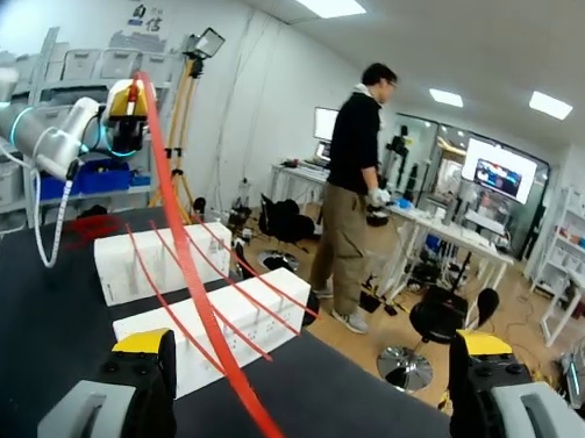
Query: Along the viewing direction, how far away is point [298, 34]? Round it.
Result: Its depth is about 272 cm.
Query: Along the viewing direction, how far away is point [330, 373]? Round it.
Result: Its depth is about 32 cm.
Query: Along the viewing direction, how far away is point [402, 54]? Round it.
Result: Its depth is about 257 cm.
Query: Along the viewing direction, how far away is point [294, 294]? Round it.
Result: Its depth is about 34 cm.
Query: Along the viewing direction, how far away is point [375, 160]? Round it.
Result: Its depth is about 123 cm.
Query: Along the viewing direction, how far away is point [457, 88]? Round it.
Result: Its depth is about 287 cm.
